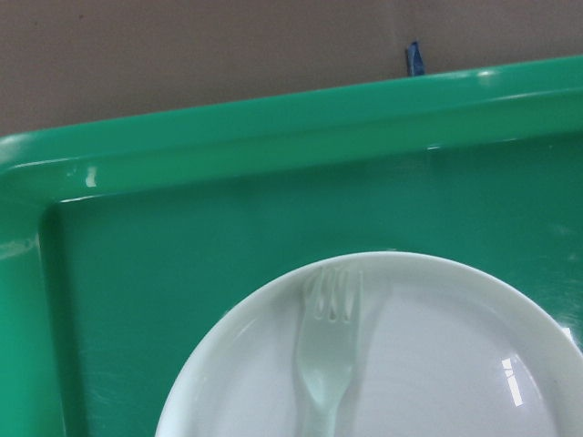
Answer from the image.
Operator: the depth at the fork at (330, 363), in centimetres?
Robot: 18.0 centimeters
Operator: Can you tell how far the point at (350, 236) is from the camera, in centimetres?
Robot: 19.3 centimeters
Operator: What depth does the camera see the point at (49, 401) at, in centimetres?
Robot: 17.9 centimeters
